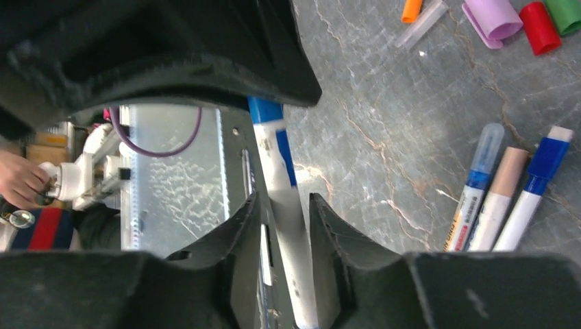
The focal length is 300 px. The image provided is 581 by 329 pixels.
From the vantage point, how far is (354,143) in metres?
0.28

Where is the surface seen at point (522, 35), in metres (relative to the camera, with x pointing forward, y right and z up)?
(0.190, 0.151, 0.084)

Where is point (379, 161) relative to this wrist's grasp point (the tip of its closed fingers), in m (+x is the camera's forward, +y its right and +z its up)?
(0.106, 0.080, 0.020)

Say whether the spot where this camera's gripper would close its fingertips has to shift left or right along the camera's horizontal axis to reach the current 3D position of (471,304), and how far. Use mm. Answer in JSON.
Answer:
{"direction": "right", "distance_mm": 21}

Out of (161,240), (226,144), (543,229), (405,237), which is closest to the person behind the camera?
(543,229)

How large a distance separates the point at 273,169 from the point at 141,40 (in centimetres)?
7.5

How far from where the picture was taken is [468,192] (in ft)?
0.64

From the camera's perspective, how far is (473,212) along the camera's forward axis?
19.5cm

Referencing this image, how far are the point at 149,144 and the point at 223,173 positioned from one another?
291 mm

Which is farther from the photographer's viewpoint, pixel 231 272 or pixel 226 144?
pixel 226 144

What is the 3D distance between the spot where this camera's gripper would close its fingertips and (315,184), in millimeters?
158

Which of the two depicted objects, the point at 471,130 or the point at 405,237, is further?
the point at 405,237

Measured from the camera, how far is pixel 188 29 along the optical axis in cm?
7.6

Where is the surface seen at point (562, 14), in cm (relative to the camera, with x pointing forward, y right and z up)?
(17.2, 15.9, 8.8)

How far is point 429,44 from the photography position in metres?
0.23

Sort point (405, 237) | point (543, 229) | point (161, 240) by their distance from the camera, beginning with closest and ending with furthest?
point (543, 229) → point (405, 237) → point (161, 240)

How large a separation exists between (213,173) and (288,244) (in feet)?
1.05

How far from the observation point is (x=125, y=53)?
0.07 m

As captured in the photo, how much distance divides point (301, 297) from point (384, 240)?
0.13 metres

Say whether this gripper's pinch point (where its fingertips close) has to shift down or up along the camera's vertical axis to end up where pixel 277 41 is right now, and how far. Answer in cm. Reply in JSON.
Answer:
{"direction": "up", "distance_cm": 6.8}

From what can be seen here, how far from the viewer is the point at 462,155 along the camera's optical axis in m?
0.21

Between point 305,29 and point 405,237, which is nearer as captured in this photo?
point 405,237

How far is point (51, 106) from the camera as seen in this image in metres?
0.06

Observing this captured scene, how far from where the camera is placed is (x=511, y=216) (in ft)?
0.60

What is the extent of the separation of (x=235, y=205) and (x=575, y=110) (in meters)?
0.34

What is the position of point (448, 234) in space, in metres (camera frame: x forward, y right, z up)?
(0.215, 0.116, -0.050)
